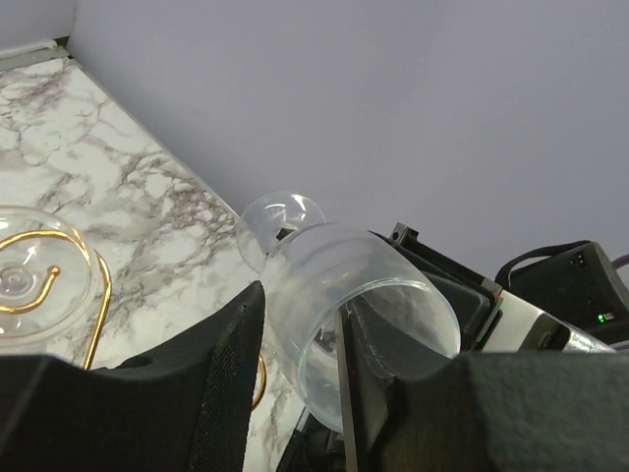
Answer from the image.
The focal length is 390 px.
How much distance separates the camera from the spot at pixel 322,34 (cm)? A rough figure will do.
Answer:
about 54 cm
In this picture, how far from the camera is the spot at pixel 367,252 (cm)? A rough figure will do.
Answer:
about 14 cm
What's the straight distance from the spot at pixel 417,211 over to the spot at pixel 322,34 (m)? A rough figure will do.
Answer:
about 0.31 m
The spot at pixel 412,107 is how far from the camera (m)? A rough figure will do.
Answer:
about 0.55 m
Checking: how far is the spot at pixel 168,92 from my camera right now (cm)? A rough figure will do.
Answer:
about 70 cm
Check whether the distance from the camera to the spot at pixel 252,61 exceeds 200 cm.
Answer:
no
